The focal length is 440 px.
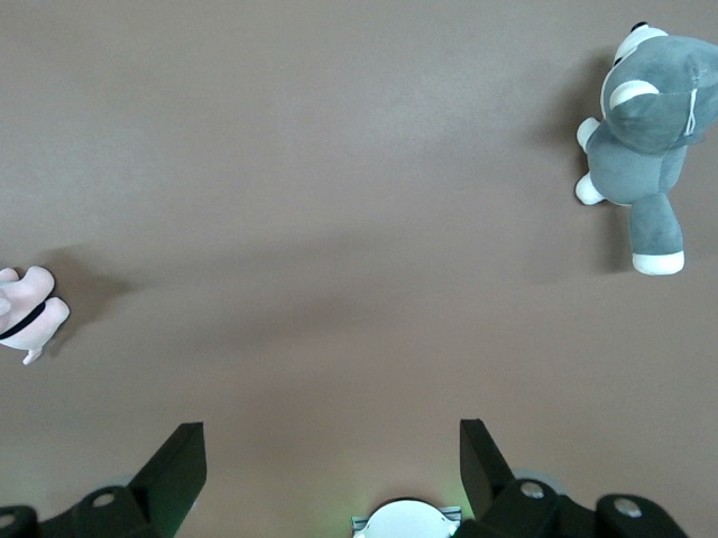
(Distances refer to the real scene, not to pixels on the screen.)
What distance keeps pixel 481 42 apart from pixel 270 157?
1.023 ft

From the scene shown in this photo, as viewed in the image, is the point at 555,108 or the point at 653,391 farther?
the point at 653,391

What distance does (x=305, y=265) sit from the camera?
62.6cm

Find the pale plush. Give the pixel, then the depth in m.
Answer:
(25, 313), 0.598 m

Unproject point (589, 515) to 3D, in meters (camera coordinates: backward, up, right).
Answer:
(-0.102, -0.058, 0.054)

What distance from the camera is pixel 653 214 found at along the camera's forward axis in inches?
19.94

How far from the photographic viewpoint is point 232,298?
0.64 meters

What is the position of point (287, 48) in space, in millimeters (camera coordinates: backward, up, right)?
(-560, 288, -96)

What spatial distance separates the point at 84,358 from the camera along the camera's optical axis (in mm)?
676

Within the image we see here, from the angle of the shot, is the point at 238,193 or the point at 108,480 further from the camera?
the point at 108,480

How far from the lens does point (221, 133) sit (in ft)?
1.93

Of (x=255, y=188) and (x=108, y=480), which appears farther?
(x=108, y=480)

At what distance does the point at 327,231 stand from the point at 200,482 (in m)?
0.49

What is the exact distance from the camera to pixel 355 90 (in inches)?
22.37

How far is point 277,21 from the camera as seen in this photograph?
553mm

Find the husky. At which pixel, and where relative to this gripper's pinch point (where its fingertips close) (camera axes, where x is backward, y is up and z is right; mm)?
(645, 151), offset (-310, 191, 324)

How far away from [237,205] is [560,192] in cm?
44.6

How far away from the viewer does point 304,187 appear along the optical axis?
601mm

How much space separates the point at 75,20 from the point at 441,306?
0.62 meters
